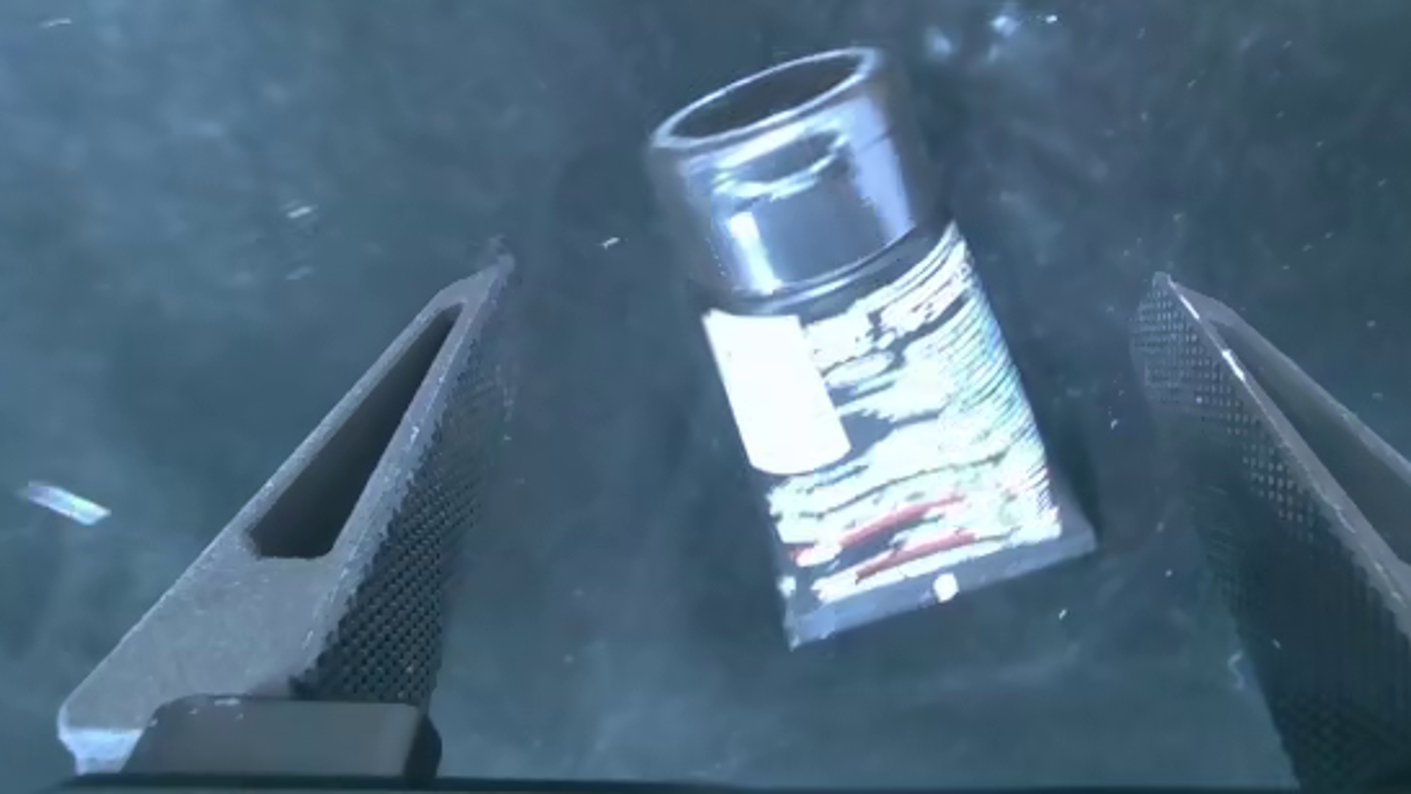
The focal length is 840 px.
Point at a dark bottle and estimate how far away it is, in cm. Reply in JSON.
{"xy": [918, 508], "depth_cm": 17.4}
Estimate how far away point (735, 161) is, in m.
0.131
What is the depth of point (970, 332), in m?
0.151
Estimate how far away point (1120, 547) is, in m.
0.196
